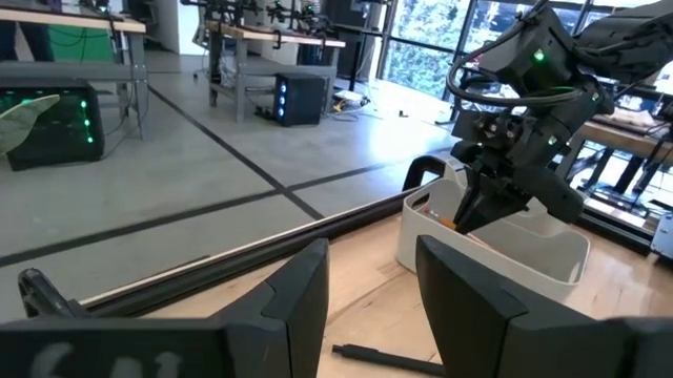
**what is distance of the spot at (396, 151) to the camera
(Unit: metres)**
That's 3.211 metres.

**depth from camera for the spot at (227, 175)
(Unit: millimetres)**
I'd estimate 2280 millimetres.

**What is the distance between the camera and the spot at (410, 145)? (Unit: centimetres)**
Around 342.4 centimetres.

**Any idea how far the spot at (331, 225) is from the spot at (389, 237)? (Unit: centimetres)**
Just about 8.6 centimetres.

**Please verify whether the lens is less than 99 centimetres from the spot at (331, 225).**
Yes.

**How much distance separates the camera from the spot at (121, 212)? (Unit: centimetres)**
About 175.9 centimetres.

